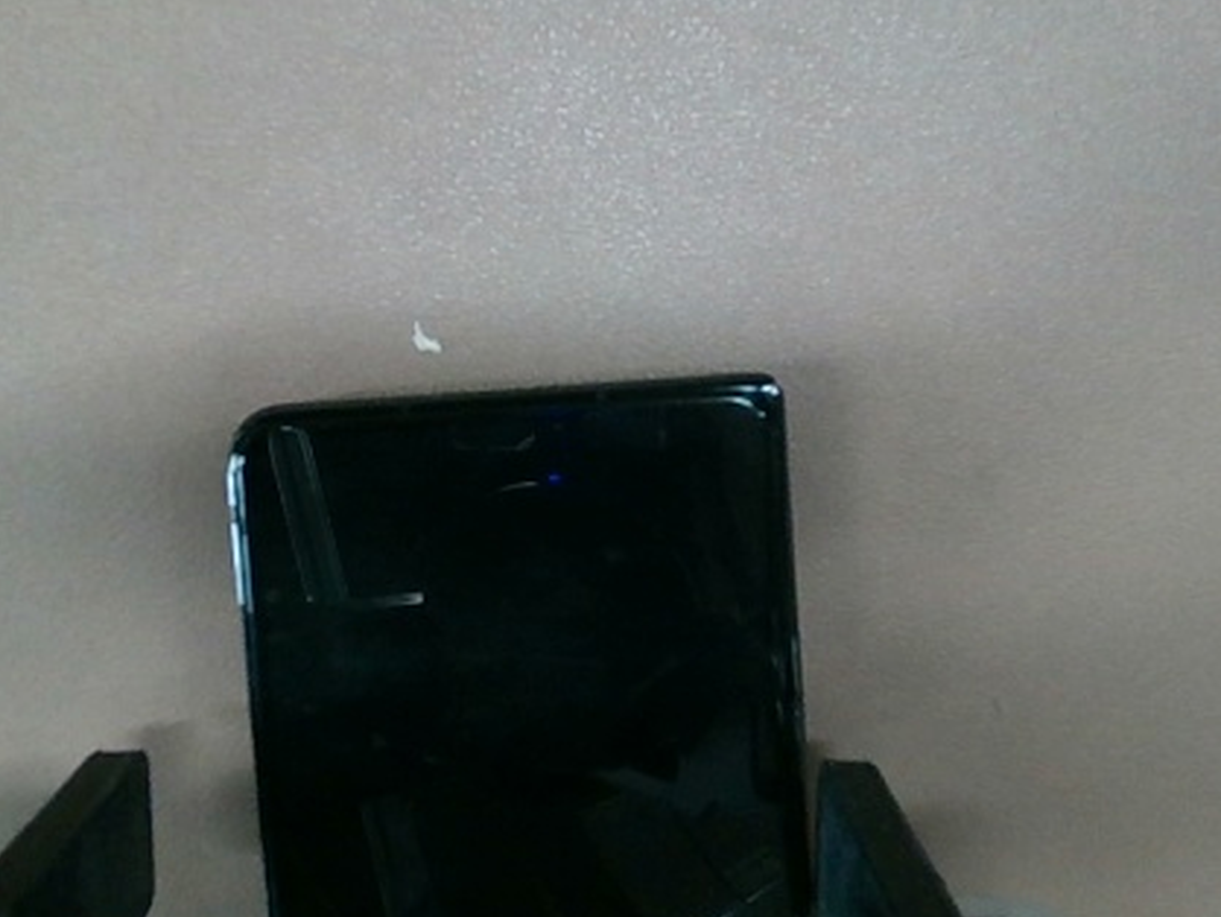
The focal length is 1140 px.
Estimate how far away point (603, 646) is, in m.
0.143
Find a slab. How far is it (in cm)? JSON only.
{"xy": [521, 635], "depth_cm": 14.3}
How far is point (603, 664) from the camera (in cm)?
14.4
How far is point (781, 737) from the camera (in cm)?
14.5
